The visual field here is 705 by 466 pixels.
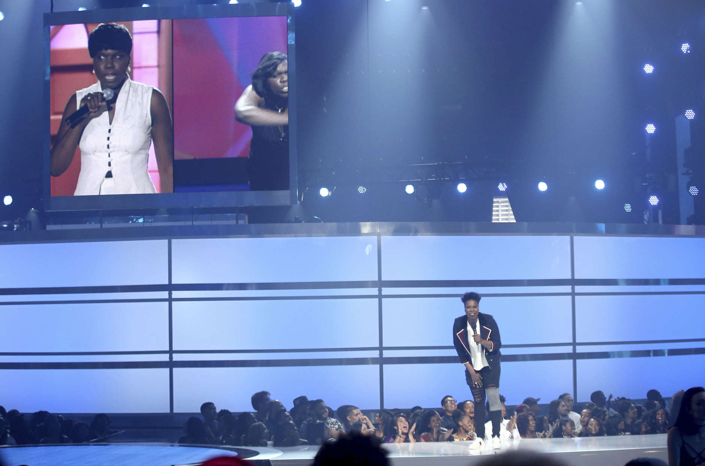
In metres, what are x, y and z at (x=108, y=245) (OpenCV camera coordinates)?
(-3.09, 0.16, 16.52)

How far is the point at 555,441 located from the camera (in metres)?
11.9

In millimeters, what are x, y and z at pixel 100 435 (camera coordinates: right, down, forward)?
(-2674, 2149, 13875)

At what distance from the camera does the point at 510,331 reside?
635 inches

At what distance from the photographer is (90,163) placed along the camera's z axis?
1756cm

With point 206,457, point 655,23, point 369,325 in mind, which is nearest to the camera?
point 206,457

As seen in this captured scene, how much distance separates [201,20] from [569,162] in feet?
33.4

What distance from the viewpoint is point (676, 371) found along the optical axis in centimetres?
1684

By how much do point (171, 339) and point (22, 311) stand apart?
2.02 m

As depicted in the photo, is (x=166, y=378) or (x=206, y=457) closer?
(x=206, y=457)

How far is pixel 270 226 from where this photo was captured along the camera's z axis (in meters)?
16.1

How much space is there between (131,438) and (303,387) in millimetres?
2162

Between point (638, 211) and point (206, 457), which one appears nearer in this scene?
point (206, 457)

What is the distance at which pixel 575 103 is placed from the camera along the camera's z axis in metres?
25.2

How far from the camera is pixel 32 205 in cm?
2547

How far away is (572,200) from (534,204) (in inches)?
34.5

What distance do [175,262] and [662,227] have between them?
6.27m

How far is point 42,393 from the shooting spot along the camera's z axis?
53.9 feet

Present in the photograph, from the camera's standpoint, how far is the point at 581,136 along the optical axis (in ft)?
83.1

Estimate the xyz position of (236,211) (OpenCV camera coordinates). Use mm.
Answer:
(-2081, -380, 23422)

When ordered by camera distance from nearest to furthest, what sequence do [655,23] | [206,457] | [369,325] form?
[206,457]
[369,325]
[655,23]

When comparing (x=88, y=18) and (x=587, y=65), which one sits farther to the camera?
(x=587, y=65)

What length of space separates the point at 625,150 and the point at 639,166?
0.42m
